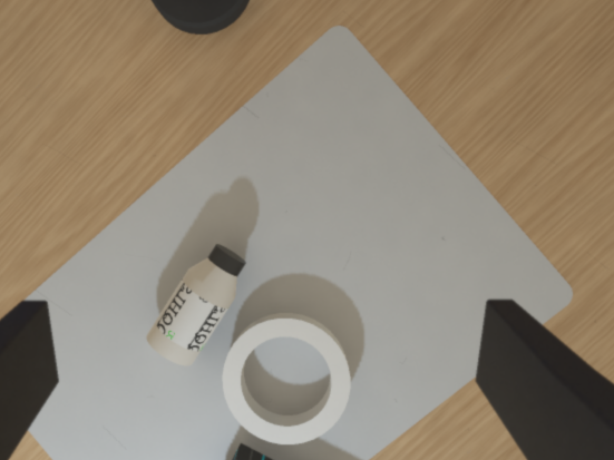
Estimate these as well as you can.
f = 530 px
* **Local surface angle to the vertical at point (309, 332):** 90 degrees
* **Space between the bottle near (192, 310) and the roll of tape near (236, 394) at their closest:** 2.0 centimeters
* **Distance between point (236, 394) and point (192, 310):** 8.5 centimeters
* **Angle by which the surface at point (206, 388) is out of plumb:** 90 degrees
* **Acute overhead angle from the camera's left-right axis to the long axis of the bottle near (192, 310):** 57 degrees
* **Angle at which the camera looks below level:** 88 degrees
